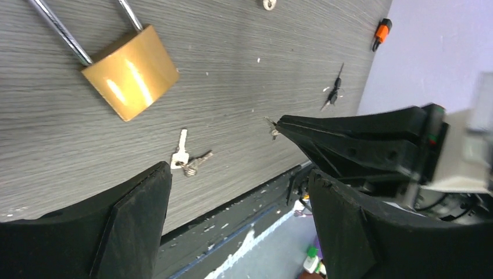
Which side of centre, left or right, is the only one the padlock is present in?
left

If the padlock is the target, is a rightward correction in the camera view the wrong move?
yes

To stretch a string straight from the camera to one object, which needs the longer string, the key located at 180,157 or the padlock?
the key

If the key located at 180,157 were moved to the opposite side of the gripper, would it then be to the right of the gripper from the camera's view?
yes

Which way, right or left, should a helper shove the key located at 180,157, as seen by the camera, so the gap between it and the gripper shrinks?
right

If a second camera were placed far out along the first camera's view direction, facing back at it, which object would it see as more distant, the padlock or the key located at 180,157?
the padlock

